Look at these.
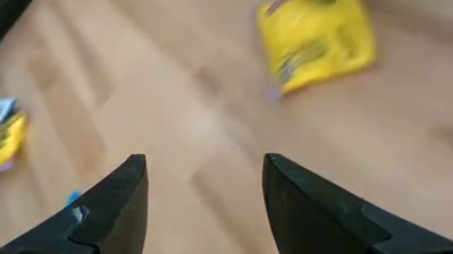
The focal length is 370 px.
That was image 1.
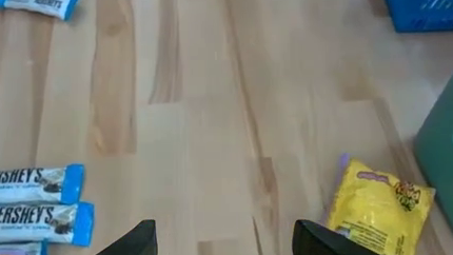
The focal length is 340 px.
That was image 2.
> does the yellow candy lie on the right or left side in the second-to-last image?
right
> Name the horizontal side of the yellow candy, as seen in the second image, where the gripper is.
left
